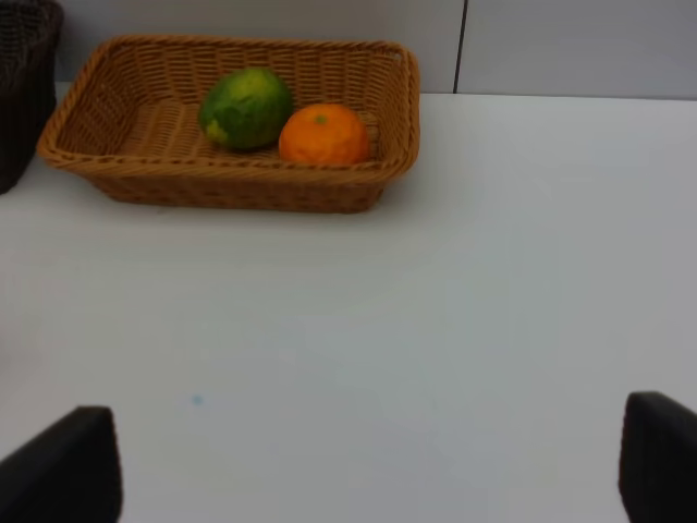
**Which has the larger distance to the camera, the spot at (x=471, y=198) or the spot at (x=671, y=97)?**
the spot at (x=671, y=97)

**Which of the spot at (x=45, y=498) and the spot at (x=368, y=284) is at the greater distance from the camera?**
the spot at (x=368, y=284)

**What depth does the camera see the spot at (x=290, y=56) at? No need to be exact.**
632 millimeters

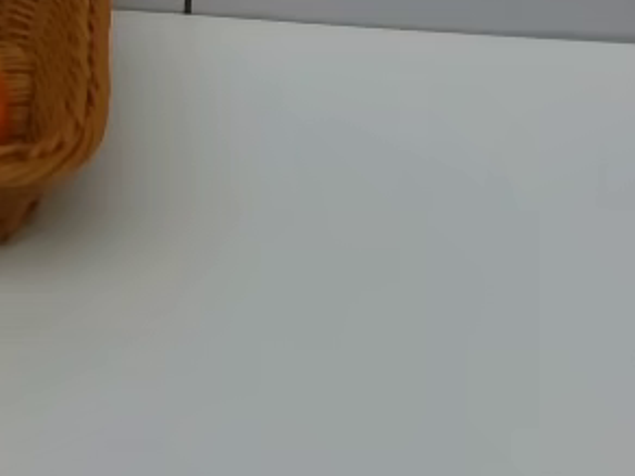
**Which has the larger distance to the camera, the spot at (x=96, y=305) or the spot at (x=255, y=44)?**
the spot at (x=255, y=44)

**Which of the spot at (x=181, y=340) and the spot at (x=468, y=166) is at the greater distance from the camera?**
the spot at (x=468, y=166)

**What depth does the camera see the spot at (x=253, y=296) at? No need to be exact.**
547 millimeters

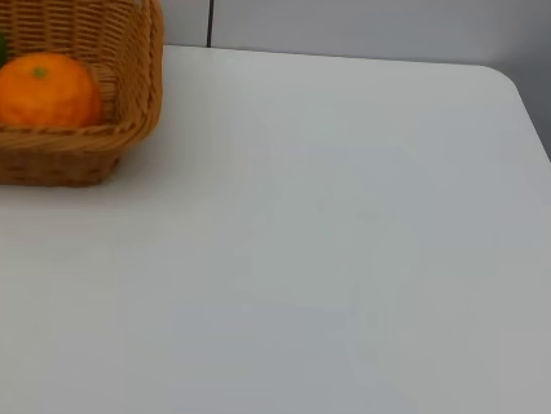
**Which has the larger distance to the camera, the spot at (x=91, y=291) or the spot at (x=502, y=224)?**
the spot at (x=502, y=224)

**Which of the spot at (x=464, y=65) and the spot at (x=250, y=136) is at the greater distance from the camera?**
the spot at (x=464, y=65)

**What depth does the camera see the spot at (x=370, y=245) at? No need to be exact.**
543 millimeters

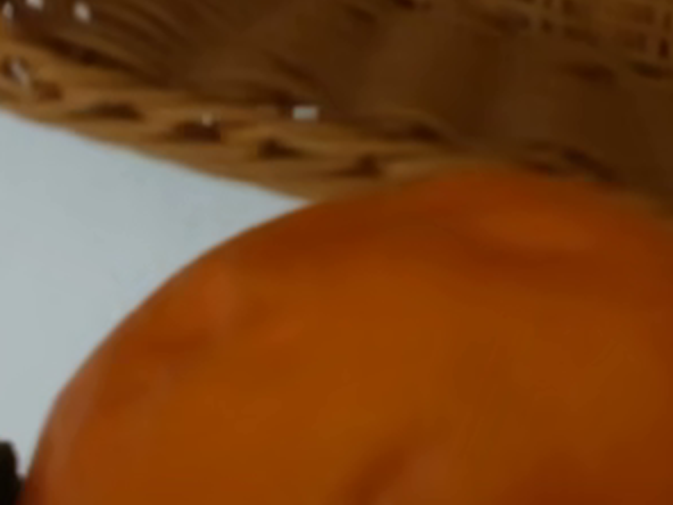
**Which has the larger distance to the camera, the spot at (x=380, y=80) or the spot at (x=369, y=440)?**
the spot at (x=380, y=80)

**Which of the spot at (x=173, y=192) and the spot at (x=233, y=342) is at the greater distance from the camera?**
the spot at (x=173, y=192)

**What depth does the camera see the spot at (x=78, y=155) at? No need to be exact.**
305 millimeters

